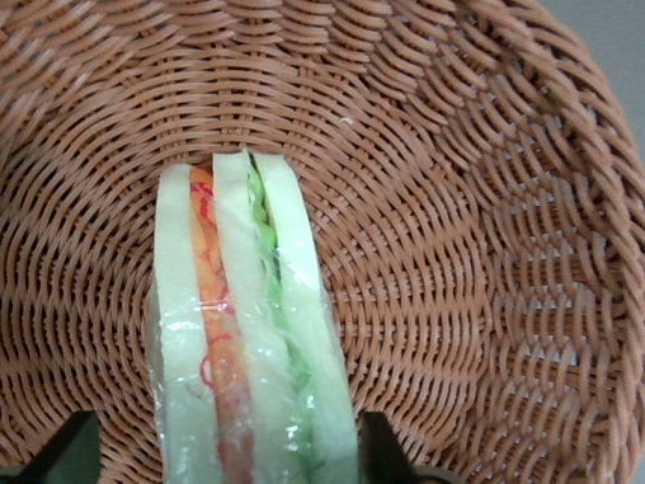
the depth move for the basket at <471, 273> to reach the sandwich, relative to the camera, is closer
Since the basket at <471, 273> won't move, the sandwich must go to the right in the image to meet it.
In this shot, the vertical image direction of the basket at <471, 273> with respect to the sandwich is up.
